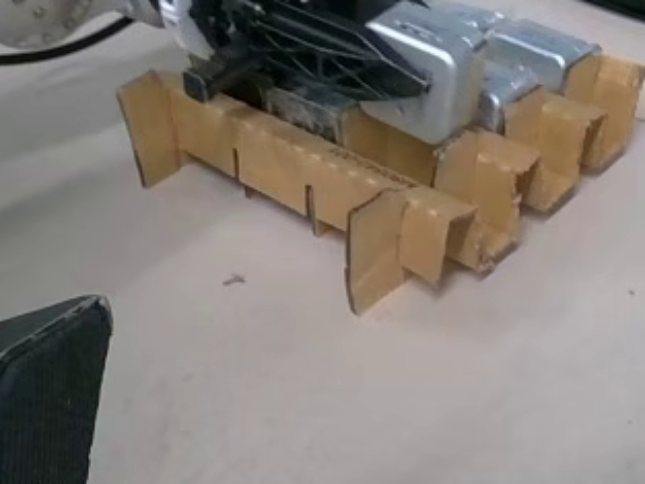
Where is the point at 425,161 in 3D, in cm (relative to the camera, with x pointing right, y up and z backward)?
(4.1, 3.2, -32.5)

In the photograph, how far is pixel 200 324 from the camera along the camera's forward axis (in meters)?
0.308

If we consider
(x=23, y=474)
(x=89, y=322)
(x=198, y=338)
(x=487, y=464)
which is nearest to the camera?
(x=23, y=474)

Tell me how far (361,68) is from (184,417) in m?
0.138

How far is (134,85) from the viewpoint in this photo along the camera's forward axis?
359mm

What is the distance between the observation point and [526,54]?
1.173ft

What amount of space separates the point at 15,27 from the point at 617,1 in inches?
13.42

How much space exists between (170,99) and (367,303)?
0.456 feet

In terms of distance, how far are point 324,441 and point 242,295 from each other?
8.0 cm

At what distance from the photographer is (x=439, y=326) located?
0.974ft

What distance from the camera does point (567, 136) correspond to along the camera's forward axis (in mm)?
334

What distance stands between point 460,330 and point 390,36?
0.109 meters

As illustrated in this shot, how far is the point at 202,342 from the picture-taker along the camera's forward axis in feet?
0.986

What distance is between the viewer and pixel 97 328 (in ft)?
0.319

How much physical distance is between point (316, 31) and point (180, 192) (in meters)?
0.115

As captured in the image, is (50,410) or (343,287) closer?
(50,410)

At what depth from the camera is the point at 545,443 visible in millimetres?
252

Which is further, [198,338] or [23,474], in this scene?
[198,338]

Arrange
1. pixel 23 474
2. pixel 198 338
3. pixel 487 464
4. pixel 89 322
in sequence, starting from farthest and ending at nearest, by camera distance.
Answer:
pixel 198 338, pixel 487 464, pixel 89 322, pixel 23 474

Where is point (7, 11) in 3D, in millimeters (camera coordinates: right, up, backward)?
(-131, 96, -340)

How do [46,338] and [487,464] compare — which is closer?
[46,338]

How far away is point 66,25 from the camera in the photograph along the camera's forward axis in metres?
0.359

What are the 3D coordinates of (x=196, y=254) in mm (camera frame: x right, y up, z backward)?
(-53, -5, -341)
